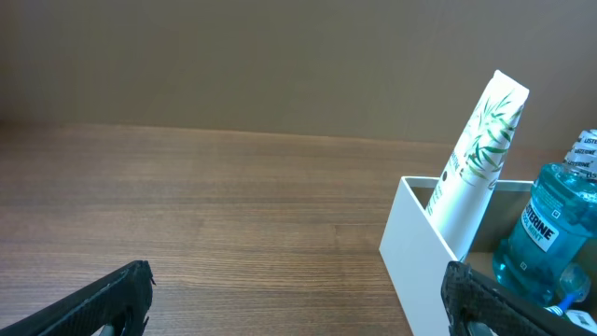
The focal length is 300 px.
- If the gripper moves 4 in in the direction it points, is it still short of the white tube at (463, 191), or not? (yes/no)
- Yes.
- how far away is the bottle at (554, 228) from the camera in this shot
(Unit: inches)
- 10.0 in.
- Quick one: lateral offset from the jaws to the bottle at (554, 228) (inches)?
- 8.6 in right.
- I need to center on the white tube at (463, 191). Shift left or right?
- Right.
